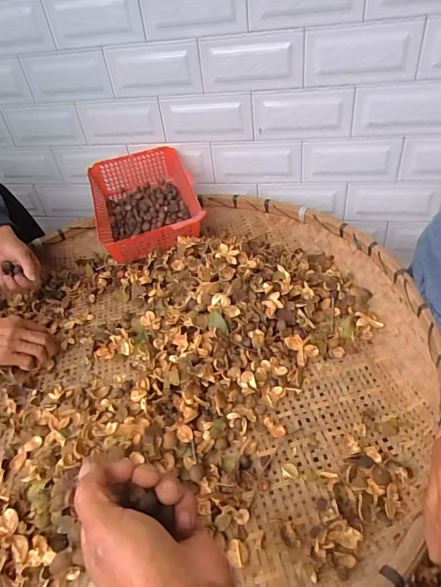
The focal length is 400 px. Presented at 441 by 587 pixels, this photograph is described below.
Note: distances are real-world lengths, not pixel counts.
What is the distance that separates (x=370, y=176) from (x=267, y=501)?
2.275 feet

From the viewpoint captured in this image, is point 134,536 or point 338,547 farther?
point 338,547

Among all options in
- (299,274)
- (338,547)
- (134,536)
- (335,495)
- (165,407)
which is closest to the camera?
(134,536)

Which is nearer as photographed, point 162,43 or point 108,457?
point 108,457

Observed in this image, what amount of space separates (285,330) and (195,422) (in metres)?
0.197

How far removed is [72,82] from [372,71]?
2.143 feet

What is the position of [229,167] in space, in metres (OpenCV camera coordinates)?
(0.022, -0.295, 0.931)

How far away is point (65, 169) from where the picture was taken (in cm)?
106.1

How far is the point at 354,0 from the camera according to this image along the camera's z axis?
0.681 m

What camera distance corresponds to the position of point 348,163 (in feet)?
2.823

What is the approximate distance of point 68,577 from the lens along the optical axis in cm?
43.1

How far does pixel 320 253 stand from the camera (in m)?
0.784

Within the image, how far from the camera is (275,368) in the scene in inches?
22.54

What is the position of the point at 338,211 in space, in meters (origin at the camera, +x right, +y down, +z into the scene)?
(0.274, -0.191, 0.930)

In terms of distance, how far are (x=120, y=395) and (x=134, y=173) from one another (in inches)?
21.81

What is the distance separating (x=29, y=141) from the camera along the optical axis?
1.044 m

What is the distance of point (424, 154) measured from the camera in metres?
0.814

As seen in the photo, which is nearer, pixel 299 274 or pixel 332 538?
pixel 332 538

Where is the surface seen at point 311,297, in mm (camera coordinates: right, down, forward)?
(147, 7, 648)

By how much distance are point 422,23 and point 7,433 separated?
3.076 feet

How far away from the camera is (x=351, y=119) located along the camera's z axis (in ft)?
2.630

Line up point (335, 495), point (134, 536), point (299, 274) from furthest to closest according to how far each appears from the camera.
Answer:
point (299, 274), point (335, 495), point (134, 536)

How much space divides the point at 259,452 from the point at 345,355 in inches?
7.78
